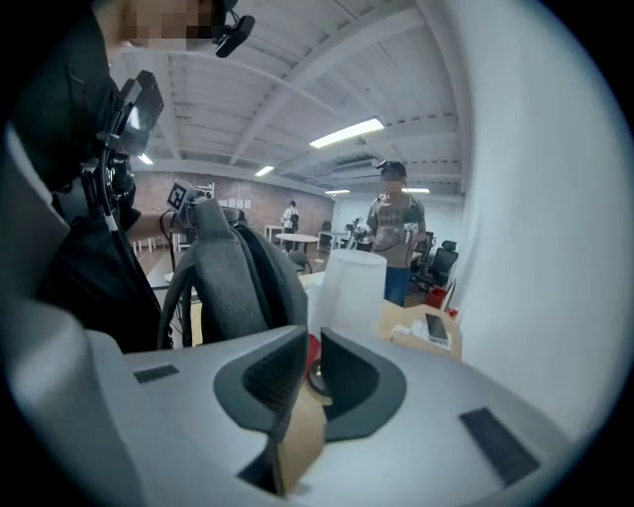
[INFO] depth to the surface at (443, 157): 247 centimetres.
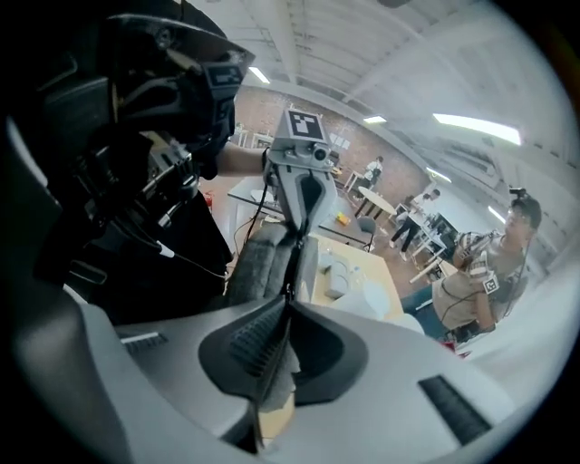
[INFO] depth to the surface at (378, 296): 41 centimetres.
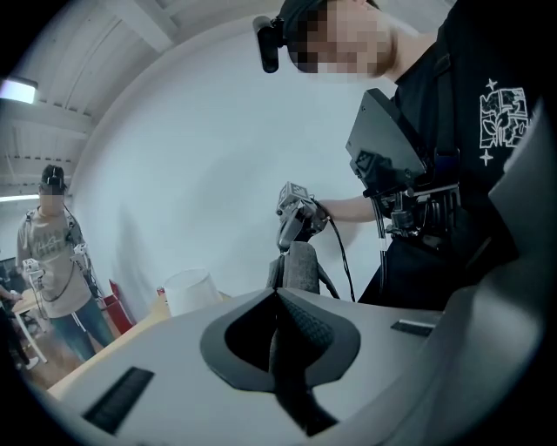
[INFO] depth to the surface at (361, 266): 53 centimetres.
